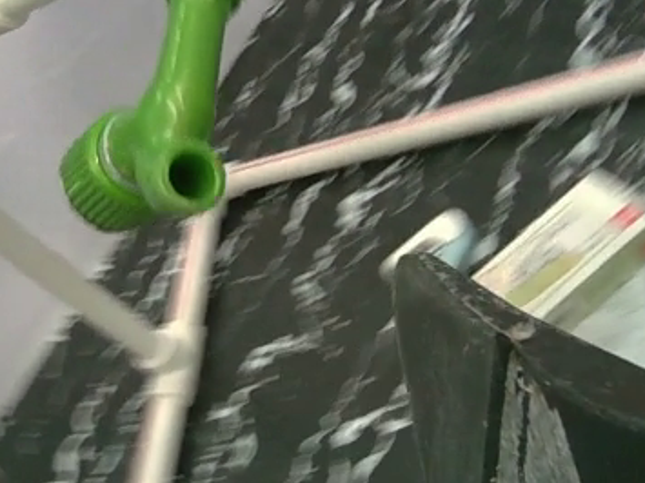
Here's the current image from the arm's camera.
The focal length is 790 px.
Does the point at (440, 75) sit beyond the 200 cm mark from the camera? nope
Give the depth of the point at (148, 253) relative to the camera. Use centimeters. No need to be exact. about 77 cm
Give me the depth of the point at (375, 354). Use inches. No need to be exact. about 23 in
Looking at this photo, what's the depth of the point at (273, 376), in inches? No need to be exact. about 25 in
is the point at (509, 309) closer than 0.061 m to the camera nope
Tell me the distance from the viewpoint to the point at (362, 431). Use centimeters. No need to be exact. about 57 cm
